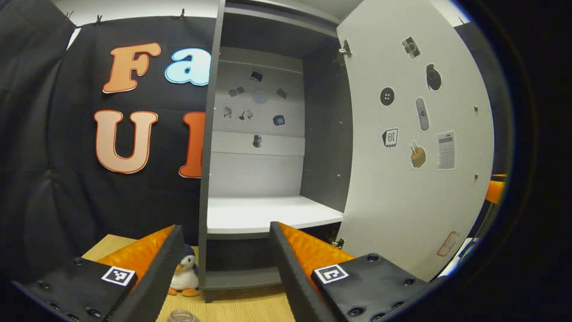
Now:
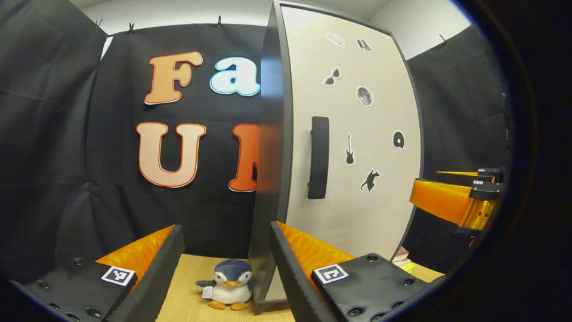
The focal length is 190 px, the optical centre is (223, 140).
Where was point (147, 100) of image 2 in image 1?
[105, 89]
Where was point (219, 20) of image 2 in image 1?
[182, 13]
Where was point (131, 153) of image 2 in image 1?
[89, 140]
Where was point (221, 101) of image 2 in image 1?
[174, 90]
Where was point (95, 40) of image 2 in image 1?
[63, 31]
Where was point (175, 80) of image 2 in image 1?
[132, 70]
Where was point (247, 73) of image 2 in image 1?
[202, 63]
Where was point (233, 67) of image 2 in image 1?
[189, 57]
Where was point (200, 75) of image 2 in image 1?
[157, 65]
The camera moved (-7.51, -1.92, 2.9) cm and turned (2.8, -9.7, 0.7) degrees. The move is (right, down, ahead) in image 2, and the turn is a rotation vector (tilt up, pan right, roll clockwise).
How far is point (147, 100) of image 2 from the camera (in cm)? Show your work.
Same point in image 1: (105, 89)
Lens distortion: too large to triangulate
Depth ≈ 82.1 cm
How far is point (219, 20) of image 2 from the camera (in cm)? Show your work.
Same point in image 1: (182, 13)
Lens distortion: too large to triangulate
Depth ≈ 91.5 cm
